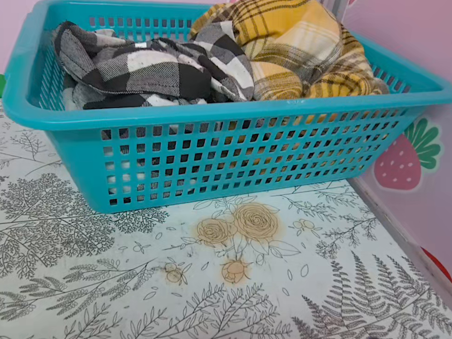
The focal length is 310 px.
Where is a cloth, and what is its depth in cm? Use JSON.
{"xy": [157, 72], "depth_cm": 22.9}
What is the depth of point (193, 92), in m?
0.236
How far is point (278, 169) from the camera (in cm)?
27.7
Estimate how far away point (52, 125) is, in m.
0.170
